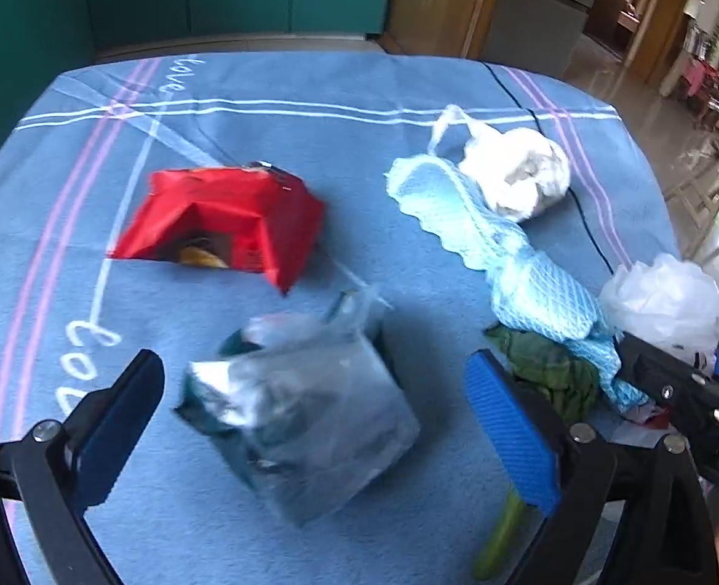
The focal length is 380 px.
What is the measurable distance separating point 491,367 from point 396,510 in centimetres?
6.4

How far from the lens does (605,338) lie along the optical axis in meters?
0.131

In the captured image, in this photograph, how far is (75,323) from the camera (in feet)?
0.424

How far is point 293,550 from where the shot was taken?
0.351ft

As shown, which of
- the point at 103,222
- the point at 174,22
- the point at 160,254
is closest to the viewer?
the point at 160,254

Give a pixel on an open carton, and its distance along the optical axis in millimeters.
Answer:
(230, 222), 139 millimeters

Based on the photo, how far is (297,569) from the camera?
10.3 cm

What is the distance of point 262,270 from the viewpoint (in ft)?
0.529

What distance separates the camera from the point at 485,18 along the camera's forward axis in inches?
36.42

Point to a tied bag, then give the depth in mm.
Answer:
[520,173], 175 mm

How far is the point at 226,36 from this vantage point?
1.221 m

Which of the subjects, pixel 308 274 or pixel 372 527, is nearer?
pixel 372 527

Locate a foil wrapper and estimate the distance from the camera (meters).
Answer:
(304, 407), 0.092 meters

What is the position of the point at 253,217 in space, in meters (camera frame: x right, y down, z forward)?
(-0.040, -0.028, 0.137)

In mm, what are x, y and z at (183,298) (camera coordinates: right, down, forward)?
(-74, 4, 148)

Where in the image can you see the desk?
(267, 579)

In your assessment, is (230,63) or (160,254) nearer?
(160,254)

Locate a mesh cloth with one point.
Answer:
(507,253)

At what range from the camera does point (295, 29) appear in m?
1.295

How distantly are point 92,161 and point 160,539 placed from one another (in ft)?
0.681

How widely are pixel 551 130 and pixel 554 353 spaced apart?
0.208 m

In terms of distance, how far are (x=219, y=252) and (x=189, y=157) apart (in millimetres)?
82
